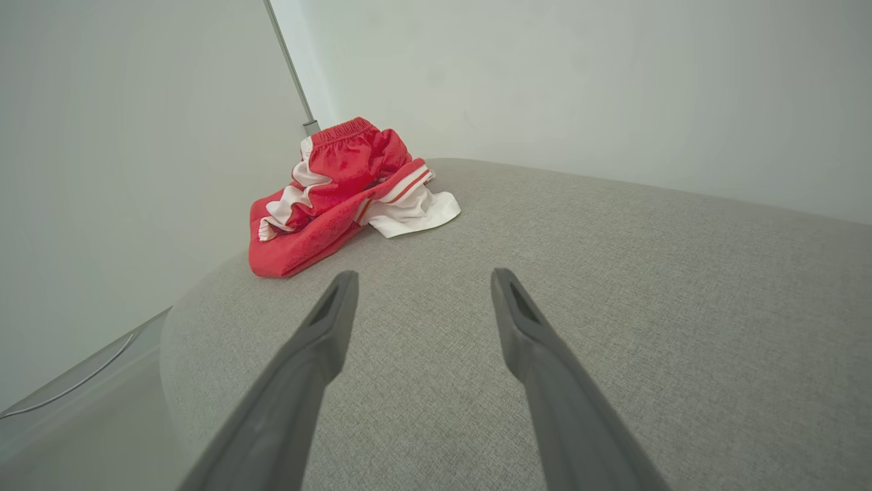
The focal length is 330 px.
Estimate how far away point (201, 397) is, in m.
0.276
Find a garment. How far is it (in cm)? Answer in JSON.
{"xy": [358, 178], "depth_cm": 36.3}
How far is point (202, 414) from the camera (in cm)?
26.1
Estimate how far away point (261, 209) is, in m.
0.464
